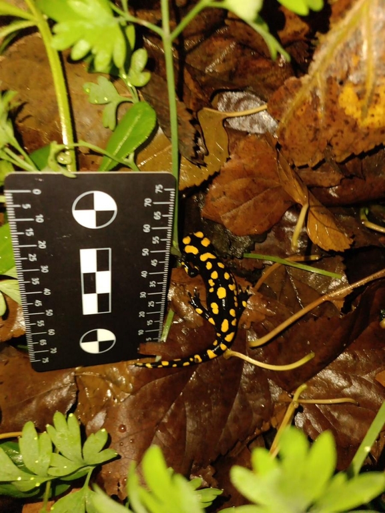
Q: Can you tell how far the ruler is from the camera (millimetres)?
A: Approx. 189 mm.
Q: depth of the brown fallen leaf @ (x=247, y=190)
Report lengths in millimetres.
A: Approx. 212 mm.
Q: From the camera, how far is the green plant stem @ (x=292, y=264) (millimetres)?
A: Approx. 225 mm.
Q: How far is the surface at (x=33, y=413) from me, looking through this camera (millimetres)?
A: Approx. 203 mm.
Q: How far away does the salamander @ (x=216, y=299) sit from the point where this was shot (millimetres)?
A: Approx. 230 mm.
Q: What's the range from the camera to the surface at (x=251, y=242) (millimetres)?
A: Approx. 227 mm.
